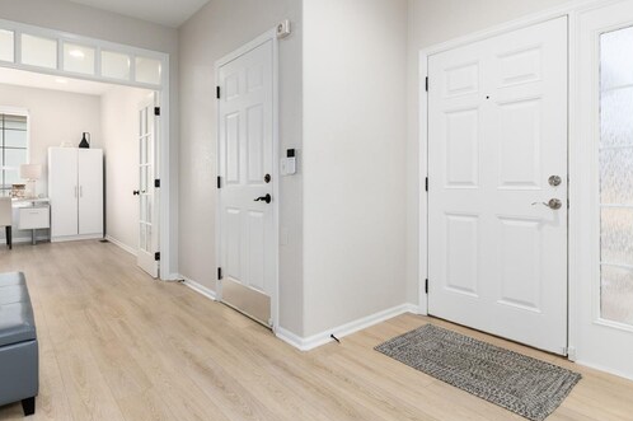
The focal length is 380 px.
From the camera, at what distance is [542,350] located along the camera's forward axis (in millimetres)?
2601

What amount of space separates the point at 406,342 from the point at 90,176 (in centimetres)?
647

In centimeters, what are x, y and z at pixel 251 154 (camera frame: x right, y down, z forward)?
(-52, -45, 299)

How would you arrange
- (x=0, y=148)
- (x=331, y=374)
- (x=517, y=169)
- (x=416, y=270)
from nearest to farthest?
(x=331, y=374) → (x=517, y=169) → (x=416, y=270) → (x=0, y=148)

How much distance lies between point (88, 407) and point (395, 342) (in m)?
1.83

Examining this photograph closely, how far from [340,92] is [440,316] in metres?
1.88

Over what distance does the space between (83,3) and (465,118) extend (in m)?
3.56

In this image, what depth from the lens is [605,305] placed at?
7.80ft

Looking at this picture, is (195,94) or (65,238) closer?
(195,94)

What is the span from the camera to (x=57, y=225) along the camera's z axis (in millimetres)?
6435

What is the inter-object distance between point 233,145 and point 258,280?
1.14 meters

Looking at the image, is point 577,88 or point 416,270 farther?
point 416,270

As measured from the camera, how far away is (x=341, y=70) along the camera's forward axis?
268cm

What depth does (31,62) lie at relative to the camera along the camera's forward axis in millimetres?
3133

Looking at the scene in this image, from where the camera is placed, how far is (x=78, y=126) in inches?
274

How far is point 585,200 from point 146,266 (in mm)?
4160

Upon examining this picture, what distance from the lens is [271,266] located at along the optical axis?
282 centimetres

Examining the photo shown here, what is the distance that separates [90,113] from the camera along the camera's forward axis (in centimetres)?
707

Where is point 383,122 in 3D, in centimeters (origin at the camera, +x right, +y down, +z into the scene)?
(51, -69, 303)

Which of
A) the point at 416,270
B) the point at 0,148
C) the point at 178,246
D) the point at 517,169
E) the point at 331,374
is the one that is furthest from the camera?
the point at 0,148

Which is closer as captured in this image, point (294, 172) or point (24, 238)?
point (294, 172)

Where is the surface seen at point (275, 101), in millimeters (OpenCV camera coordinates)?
(-298, -778, 2673)

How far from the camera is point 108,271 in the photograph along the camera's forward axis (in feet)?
14.6
